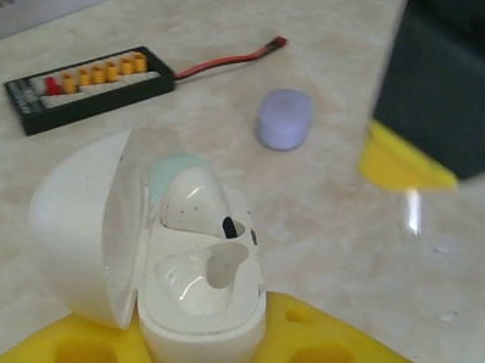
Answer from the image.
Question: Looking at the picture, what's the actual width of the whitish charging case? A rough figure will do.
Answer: I'd put it at 4 centimeters.

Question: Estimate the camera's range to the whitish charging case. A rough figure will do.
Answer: Close to 8 centimeters.

